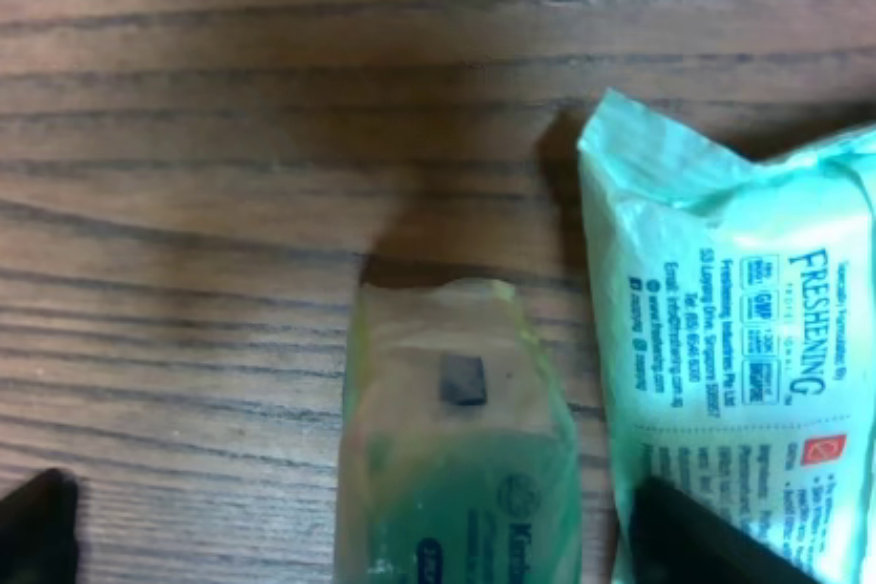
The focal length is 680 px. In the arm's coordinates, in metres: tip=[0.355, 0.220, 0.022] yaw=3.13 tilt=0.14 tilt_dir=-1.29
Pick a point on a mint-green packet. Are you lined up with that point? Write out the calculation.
Mint-green packet: at (456, 538)
Going straight down, the gripper lands at: (380, 408)
Offset right in the picture ≈ 0.009 m
Offset up in the picture ≈ 0.016 m (as if seen from straight overhead; perspective puts the point's pixel below the landing spot)
Picture right, in the arm's axes = (cos(yaw), sin(yaw)) = (cos(3.13), sin(3.13)) = (-1.000, 0.012)
Picture up, in the arm's axes = (-sin(yaw), cos(yaw)) = (-0.012, -1.000)
Move = offset right × picture right + offset up × picture up = 0.009 × (-1.000, 0.012) + 0.016 × (-0.012, -1.000) = (-0.009, -0.016) m
Target = tip + move = (0.355, 0.220) + (-0.009, -0.016) = (0.346, 0.204) m
Distance to move = √((-0.009)² + (-0.016)²) = 0.018 m
Lined up (within 0.02 m)? 0.018 < 0.02, so yes
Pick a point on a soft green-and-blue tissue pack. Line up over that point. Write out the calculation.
Soft green-and-blue tissue pack: at (822, 280)
Going straight down, the gripper lands at: (380, 408)
Offset right in the picture ≈ 0.053 m
Offset up in the picture ≈ 0.036 m
Picture right, in the arm's axes = (cos(yaw), sin(yaw)) = (cos(3.13), sin(3.13)) = (-1.000, 0.012)
Picture up, in the arm's axes = (-sin(yaw), cos(yaw)) = (-0.012, -1.000)
Move = offset right × picture right + offset up × picture up = 0.053 × (-1.000, 0.012) + 0.036 × (-0.012, -1.000) = (-0.053, -0.035) m
Target = tip + move = (0.355, 0.220) + (-0.053, -0.035) = (0.302, 0.185) m
Distance to move = √((-0.053)² + (-0.035)²) = 0.064 m
Lined up before the move (within 0.02 m)? 0.064 ≥ 0.02, so no
